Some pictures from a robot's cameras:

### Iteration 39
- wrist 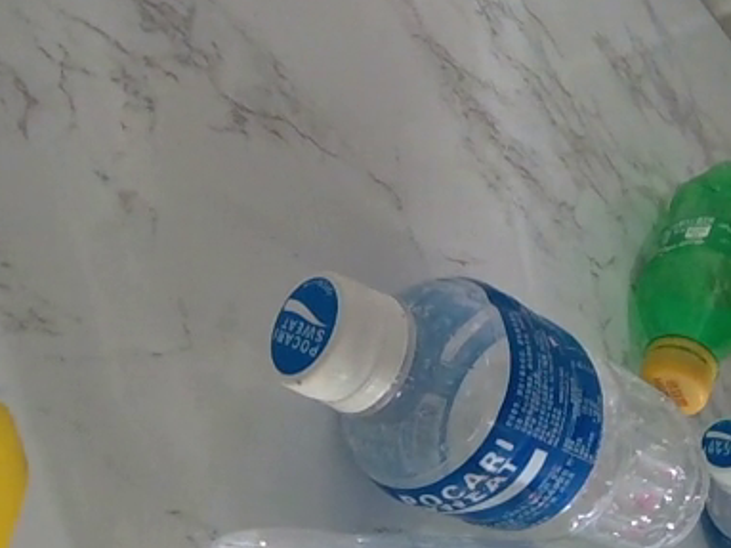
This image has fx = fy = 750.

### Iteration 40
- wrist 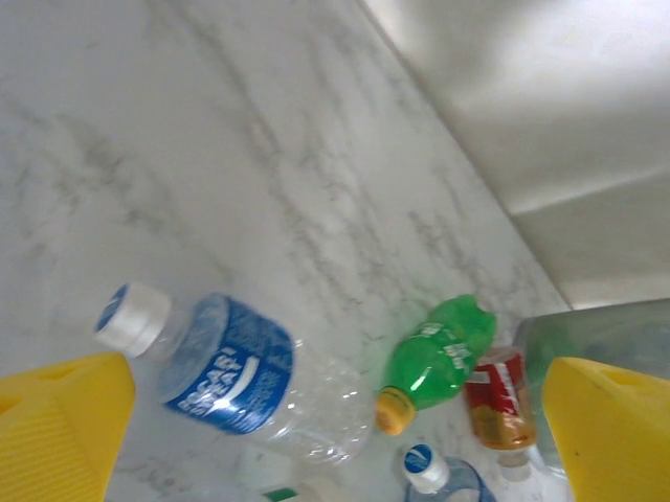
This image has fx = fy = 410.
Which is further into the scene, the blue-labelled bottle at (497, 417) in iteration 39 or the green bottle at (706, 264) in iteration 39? That's the green bottle.
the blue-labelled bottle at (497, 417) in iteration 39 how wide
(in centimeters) It measures about 5.9 cm.
